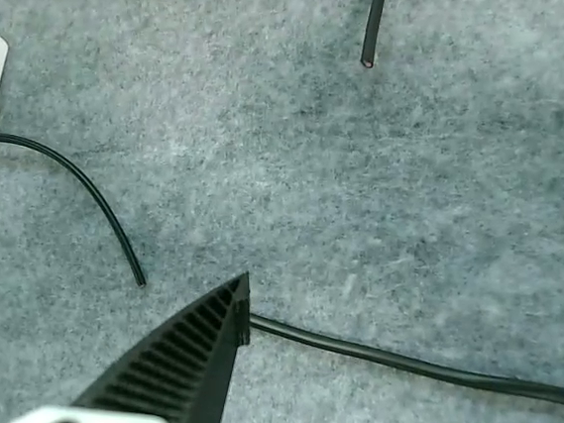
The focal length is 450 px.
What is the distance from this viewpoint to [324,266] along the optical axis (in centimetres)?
17.4

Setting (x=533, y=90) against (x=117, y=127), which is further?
(x=117, y=127)

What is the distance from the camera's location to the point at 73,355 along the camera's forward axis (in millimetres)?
187

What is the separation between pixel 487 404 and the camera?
0.16 m

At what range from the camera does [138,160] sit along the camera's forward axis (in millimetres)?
193

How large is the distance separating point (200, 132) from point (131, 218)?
1.86 inches

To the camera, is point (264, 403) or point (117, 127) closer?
point (264, 403)

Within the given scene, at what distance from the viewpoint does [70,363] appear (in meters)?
0.19

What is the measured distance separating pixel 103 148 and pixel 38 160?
0.03 m

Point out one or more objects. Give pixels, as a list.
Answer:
- black cord (400, 361)

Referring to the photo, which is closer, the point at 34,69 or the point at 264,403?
the point at 264,403

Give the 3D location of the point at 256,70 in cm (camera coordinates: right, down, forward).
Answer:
(-1.1, -5.9, 18.9)

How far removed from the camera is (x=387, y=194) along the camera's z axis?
0.17 metres

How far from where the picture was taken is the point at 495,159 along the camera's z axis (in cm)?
16.9

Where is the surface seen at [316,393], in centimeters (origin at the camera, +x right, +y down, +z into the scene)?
(1.3, 6.9, 16.8)

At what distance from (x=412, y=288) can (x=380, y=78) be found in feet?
0.27

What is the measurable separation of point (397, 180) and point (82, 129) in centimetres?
13.8

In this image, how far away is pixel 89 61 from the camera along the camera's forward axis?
0.20 meters
